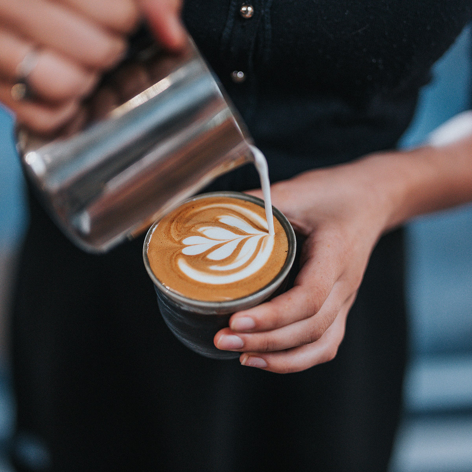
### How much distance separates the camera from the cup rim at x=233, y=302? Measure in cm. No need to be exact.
about 33 cm

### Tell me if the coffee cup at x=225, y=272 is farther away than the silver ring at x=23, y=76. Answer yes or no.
yes

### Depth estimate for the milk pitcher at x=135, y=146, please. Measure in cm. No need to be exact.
about 30 cm

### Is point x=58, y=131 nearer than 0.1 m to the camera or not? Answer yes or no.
no

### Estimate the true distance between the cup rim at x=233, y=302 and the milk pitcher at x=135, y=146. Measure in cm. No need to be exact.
about 9 cm

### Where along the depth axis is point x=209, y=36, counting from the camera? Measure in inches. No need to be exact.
about 15 in

